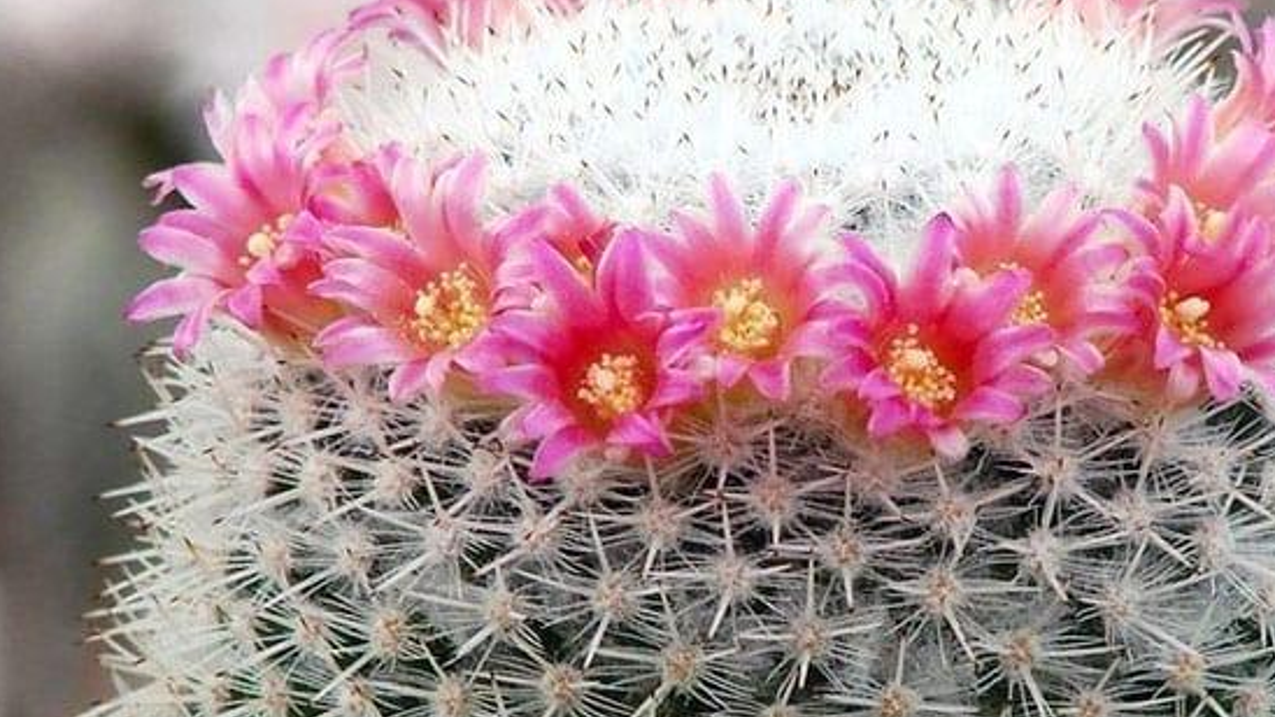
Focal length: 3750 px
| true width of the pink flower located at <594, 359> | 1.6 centimeters |
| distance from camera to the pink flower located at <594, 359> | 23.3 centimeters |
